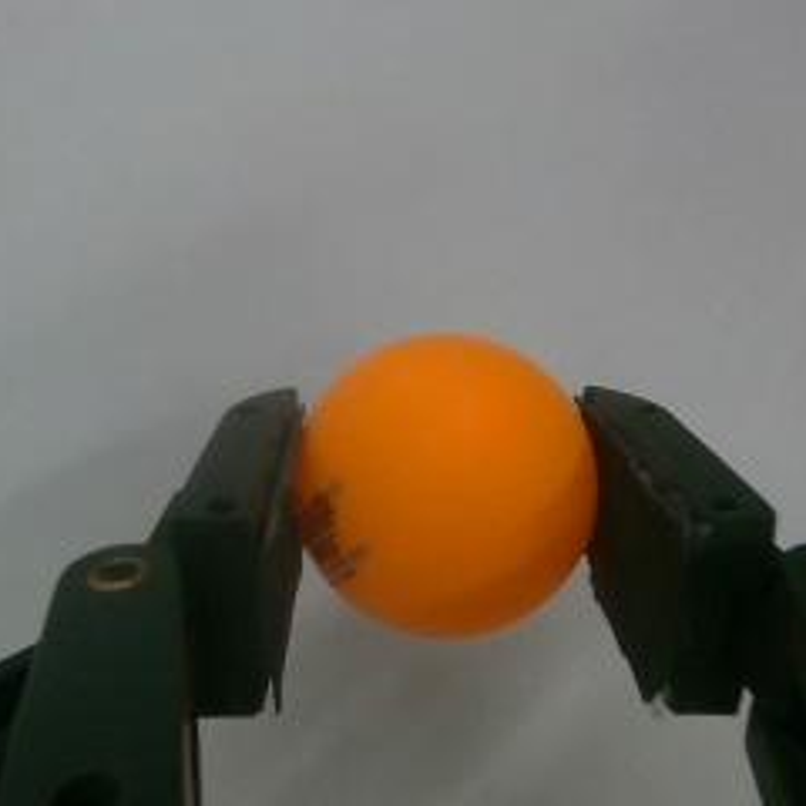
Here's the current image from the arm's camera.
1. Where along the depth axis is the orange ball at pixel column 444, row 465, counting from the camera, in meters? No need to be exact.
0.07 m
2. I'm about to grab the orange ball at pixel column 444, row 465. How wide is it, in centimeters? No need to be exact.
3 cm
